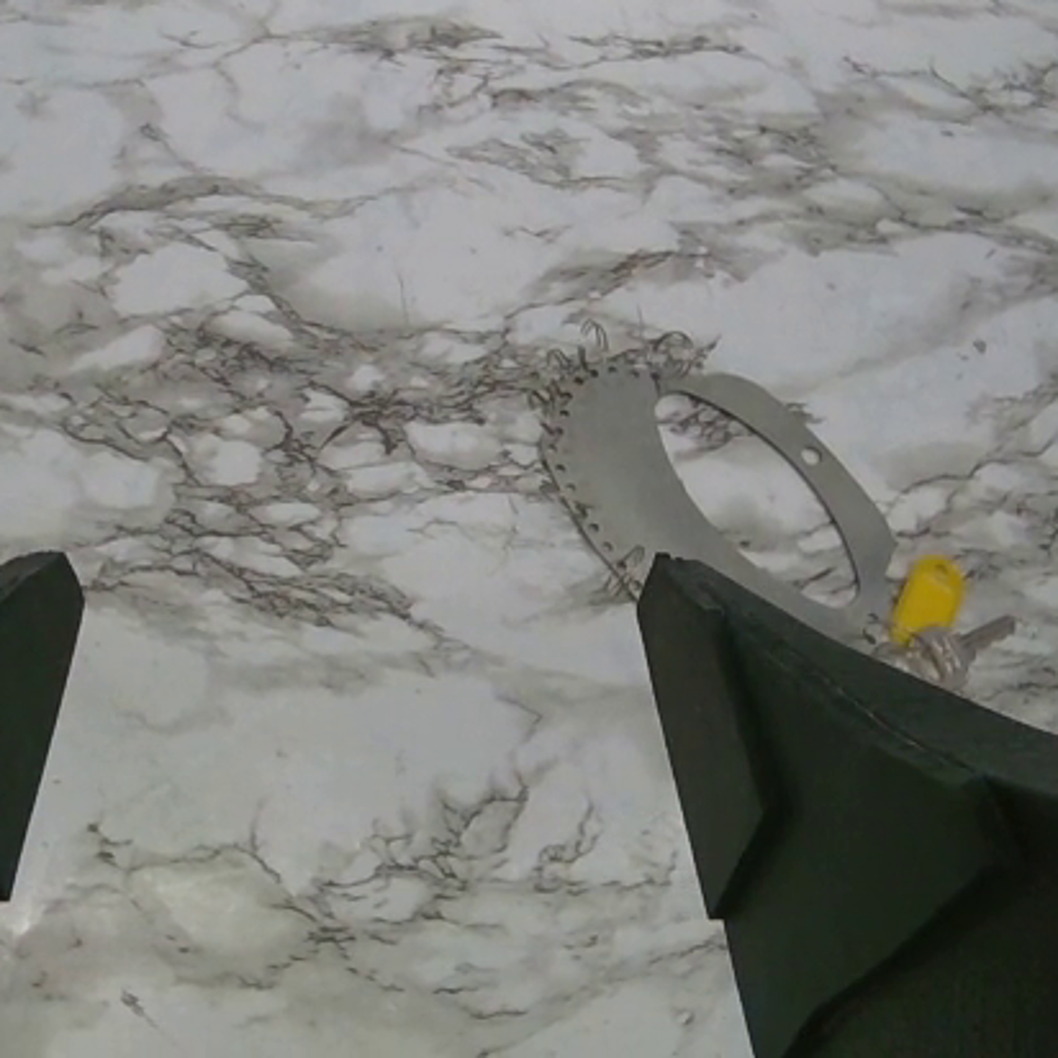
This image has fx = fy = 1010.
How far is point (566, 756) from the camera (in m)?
0.360
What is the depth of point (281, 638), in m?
0.372
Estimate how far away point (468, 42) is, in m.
0.554
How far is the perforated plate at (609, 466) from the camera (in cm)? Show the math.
True span ~ 14.8 cm
Edge pixels: (545, 455), (889, 530)
Span in the image = sqrt((889 - 545)**2 + (530 - 455)**2) = 352 px
Distance from the camera = focal length * true span / span in the image = 1010 * 14.8 / 352 = 42.5 cm
